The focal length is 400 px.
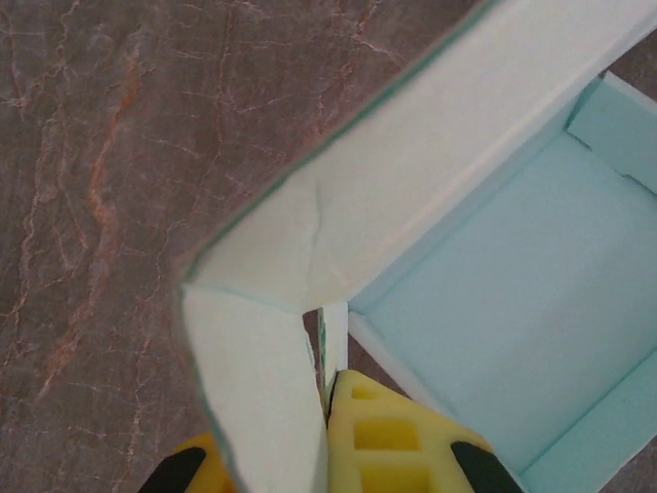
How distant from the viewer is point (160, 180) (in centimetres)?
20.2

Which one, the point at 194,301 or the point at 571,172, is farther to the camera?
the point at 571,172

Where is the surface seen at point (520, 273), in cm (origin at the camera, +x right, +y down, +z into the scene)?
(10.1, 1.3, 20.6)

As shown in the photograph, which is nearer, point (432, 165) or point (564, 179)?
point (432, 165)

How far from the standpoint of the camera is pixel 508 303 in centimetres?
20.6

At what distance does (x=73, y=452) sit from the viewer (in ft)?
0.667

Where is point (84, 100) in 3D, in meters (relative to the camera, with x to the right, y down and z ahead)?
(-0.120, -0.074, 0.201)

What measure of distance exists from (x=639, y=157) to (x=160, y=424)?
0.271 metres

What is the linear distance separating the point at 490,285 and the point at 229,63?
0.570 feet

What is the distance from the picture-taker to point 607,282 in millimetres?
207

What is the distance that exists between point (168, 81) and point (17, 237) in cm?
10.9

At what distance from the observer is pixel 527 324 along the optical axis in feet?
0.677

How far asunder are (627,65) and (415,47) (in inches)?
4.34

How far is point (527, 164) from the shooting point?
0.675 ft

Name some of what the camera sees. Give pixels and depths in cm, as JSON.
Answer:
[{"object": "paper box", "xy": [513, 308], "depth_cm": 20.6}]

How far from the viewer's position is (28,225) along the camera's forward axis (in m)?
0.201

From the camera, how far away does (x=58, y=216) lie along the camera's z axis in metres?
0.201
